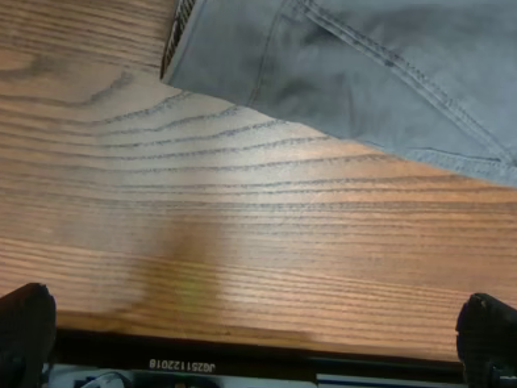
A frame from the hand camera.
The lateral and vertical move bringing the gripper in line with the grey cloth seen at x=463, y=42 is 97 millimetres right and 32 millimetres up.
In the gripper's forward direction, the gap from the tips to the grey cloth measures 135 millimetres.
